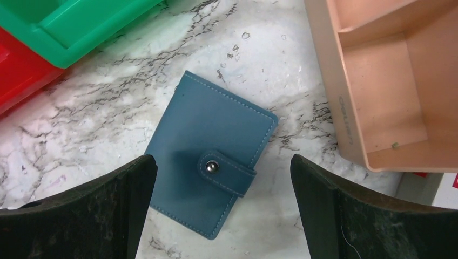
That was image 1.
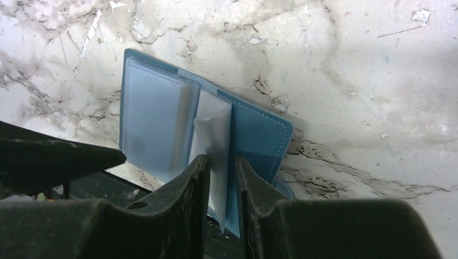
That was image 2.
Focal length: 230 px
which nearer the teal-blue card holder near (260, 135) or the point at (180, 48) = teal-blue card holder near (260, 135)
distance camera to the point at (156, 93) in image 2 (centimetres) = 17.8
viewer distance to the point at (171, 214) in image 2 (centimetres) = 6.0
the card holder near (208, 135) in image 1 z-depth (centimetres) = 16.8
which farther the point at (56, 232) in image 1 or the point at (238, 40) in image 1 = point at (238, 40) in image 1
